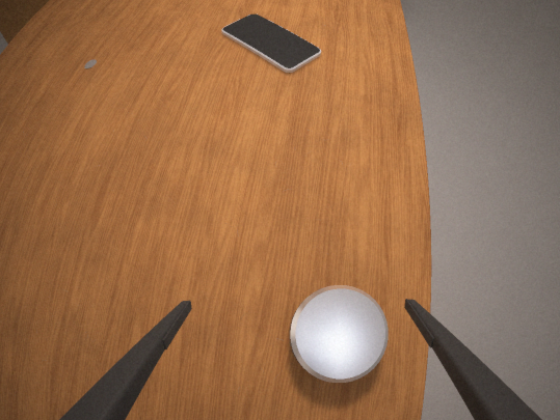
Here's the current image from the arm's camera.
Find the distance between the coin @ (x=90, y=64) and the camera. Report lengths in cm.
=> 41.7 centimeters
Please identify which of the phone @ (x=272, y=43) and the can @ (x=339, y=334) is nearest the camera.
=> The can
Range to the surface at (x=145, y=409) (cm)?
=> 23.9 centimeters
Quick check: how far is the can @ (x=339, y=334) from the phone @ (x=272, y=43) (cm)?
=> 39.7 centimeters
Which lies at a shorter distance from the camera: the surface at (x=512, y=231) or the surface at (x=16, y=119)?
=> The surface at (x=16, y=119)
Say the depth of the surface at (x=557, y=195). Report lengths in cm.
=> 107.8 centimeters
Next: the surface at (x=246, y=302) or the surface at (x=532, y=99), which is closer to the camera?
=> The surface at (x=246, y=302)
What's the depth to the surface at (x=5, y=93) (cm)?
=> 40.7 centimeters
